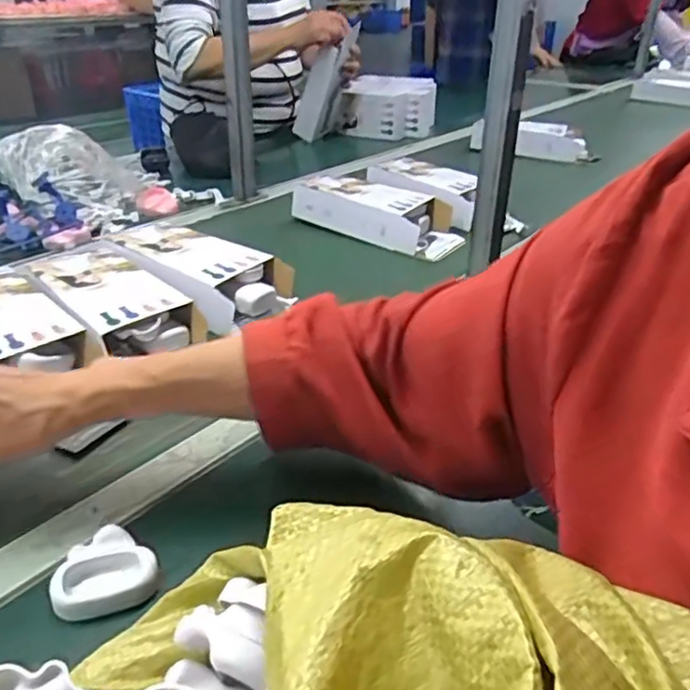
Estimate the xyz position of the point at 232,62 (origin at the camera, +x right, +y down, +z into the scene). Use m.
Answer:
(-0.166, -0.418, 0.943)

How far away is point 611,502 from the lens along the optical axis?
279 millimetres

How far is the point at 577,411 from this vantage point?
288 millimetres

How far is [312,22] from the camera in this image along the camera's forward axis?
3.847 ft

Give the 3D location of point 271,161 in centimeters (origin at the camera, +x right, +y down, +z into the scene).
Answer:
(-17.0, -42.1, 146.3)

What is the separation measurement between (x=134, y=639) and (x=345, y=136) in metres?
1.260

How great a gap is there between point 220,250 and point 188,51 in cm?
66.1

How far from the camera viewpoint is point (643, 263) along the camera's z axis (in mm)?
256

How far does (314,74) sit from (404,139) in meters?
0.244

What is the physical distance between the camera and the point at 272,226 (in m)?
0.958

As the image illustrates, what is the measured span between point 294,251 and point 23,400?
0.540m

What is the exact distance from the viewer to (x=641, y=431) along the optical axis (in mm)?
264

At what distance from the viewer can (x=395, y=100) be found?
4.466 feet

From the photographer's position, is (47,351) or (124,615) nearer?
(124,615)

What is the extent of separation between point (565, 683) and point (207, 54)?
1.268 m

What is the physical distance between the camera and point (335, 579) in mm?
221

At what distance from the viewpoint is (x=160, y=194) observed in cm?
99.5

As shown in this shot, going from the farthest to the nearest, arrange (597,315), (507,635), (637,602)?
1. (597,315)
2. (637,602)
3. (507,635)

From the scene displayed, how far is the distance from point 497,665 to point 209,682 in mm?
198

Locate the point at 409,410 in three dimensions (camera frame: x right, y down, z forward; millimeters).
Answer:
(41, 41, 400)

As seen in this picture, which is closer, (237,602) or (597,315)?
(597,315)

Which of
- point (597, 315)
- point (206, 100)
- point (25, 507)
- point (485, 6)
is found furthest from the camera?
point (485, 6)

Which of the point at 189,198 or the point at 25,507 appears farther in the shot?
the point at 189,198
